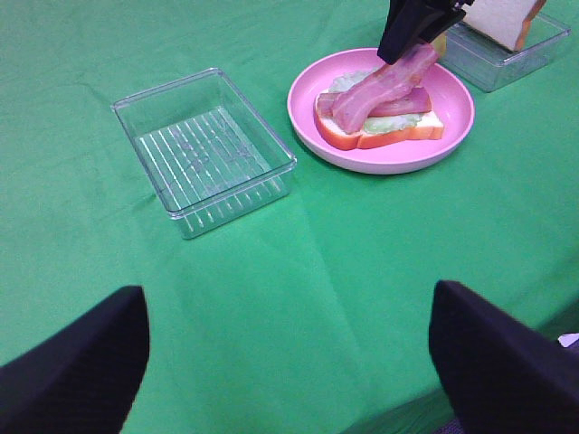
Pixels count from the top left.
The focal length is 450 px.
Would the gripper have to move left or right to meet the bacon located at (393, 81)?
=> right
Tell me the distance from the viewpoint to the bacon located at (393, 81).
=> about 486 mm
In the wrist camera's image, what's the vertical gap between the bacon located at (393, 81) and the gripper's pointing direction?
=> up 17 mm
